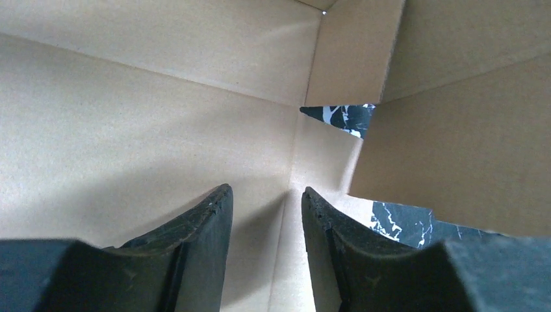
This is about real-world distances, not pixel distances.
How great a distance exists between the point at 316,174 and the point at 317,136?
2.3cm

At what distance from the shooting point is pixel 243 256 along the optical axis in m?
0.154

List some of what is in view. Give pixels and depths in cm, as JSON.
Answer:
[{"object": "box", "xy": [162, 130], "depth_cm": 13.9}]

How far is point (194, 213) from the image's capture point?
0.338 ft

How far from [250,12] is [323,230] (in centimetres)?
12.4

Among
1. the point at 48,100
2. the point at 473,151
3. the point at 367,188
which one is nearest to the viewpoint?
the point at 473,151

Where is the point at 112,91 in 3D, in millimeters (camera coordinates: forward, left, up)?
(131, 74, 32)

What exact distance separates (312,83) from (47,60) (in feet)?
0.423

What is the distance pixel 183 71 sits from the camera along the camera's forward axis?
142 millimetres

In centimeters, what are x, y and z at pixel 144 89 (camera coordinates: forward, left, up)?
(13.5, 6.1, 3.4)

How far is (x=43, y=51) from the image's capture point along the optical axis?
12.2 cm

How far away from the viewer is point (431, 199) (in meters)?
0.115

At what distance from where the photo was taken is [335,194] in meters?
0.173

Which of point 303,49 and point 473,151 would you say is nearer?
point 473,151

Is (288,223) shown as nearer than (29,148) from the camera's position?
No

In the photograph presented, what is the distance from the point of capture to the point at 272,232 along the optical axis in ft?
0.522

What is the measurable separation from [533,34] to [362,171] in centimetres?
9.1

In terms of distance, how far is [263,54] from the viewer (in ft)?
0.511
